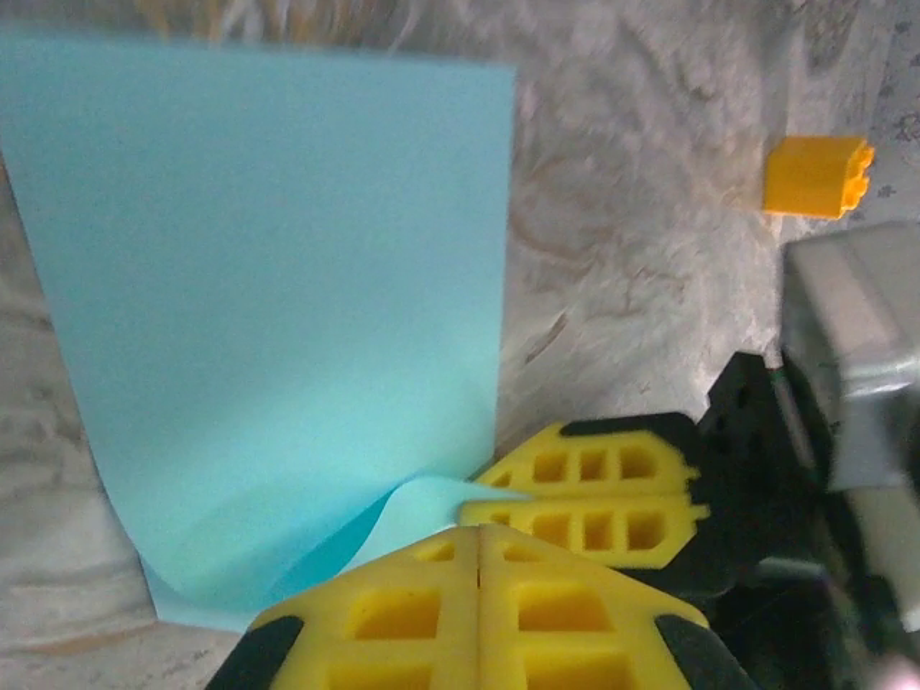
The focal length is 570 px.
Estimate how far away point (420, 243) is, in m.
0.133
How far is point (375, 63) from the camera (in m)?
0.112
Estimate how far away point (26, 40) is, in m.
0.073
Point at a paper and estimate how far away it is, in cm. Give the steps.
Pixel: (266, 229)
Endpoints: (225, 610), (257, 50)
Apparent span = sqrt((257 - 225)^2 + (610 - 50)^2) = 561 px
True span: about 10.9 cm
Distance = focal length * true span / apparent span = 570 * 10.9 / 561 = 11.1 cm
